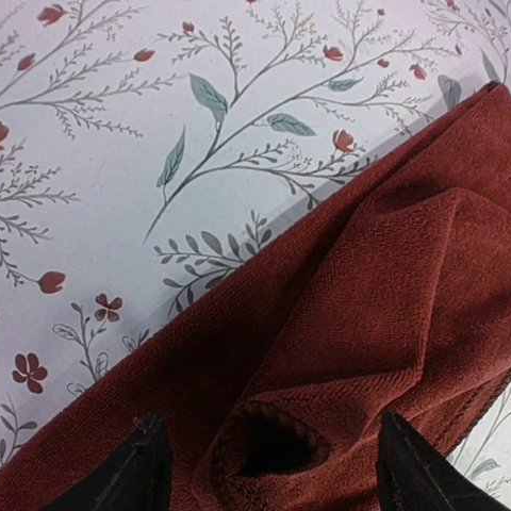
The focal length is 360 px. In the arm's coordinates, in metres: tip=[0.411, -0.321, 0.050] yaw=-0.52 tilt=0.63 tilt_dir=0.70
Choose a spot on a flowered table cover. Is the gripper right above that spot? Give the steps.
Flowered table cover: at (129, 146)
Going straight down, the gripper lands at: (274, 433)
Error right in the image ≈ -0.051 m
Error up in the image ≈ 0.101 m
Image right, in the arm's axes = (cos(yaw), sin(yaw)) = (cos(-0.52), sin(-0.52)) = (0.868, -0.497)
Image up, in the arm's axes = (-sin(yaw), cos(yaw)) = (0.497, 0.868)
Move = error right × image right + error up × image up = -0.051 × (0.868, -0.497) + 0.101 × (0.497, 0.868) = (0.006, 0.113) m
Goal = tip + move = (0.411, -0.321) + (0.006, 0.113) = (0.417, -0.208) m
Length of the move = √(0.006² + 0.113²) = 0.113 m
Lined up (within 0.02 m)? 0.113 ≥ 0.02, so no
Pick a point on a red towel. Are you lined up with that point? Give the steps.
Red towel: at (406, 298)
Going straight down, the gripper lands at: (274, 433)
Error right in the image ≈ 0.059 m
Error up in the image ≈ 0.037 m
Image right, in the arm's axes = (cos(yaw), sin(yaw)) = (cos(-0.52), sin(-0.52)) = (0.868, -0.497)
Image up, in the arm's axes = (-sin(yaw), cos(yaw)) = (0.497, 0.868)
Move = error right × image right + error up × image up = 0.059 × (0.868, -0.497) + 0.037 × (0.497, 0.868) = (0.070, 0.003) m
Goal = tip + move = (0.411, -0.321) + (0.070, 0.003) = (0.481, -0.318) m
Length of the move = √(0.070² + 0.003²) = 0.070 m
Lined up (within 0.02 m)? 0.070 ≥ 0.02, so no
